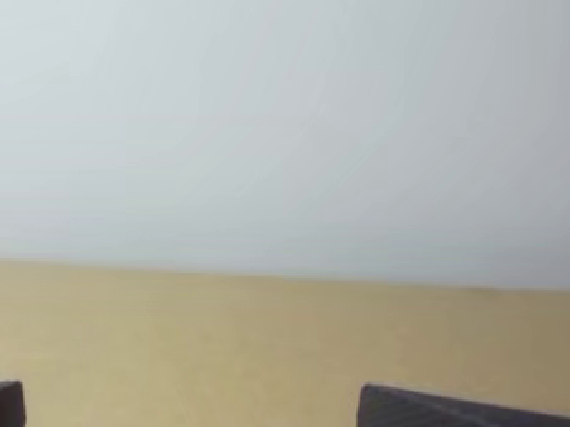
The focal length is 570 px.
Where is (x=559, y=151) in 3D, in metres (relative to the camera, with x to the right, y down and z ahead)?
(0.372, -0.087, 0.707)

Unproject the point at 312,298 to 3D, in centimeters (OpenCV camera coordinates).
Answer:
(2.7, 8.2, 55.4)

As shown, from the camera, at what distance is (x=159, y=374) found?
15.35 inches

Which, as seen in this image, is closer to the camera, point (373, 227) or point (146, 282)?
point (146, 282)

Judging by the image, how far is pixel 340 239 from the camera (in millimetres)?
703

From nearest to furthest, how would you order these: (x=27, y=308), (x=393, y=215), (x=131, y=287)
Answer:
(x=27, y=308) < (x=131, y=287) < (x=393, y=215)

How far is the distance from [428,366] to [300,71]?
35.9cm

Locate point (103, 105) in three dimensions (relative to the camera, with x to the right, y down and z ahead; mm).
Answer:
(-206, -128, 628)

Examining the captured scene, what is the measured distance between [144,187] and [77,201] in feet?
0.279

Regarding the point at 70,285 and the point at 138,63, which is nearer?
the point at 70,285

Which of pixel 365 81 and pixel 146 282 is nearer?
pixel 146 282

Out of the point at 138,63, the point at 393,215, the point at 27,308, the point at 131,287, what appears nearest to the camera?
the point at 27,308

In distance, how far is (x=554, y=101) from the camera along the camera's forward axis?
68.8cm

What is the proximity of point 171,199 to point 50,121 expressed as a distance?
6.78 inches

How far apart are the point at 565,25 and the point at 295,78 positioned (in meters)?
0.376

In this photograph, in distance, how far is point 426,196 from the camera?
2.300ft

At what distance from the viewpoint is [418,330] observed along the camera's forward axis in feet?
1.679

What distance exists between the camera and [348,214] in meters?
0.695

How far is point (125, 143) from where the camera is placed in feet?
2.107

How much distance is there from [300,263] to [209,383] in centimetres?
32.8

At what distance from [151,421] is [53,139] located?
41.3 cm

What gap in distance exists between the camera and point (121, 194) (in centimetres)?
65.7

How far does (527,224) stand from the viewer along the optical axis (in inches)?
28.66
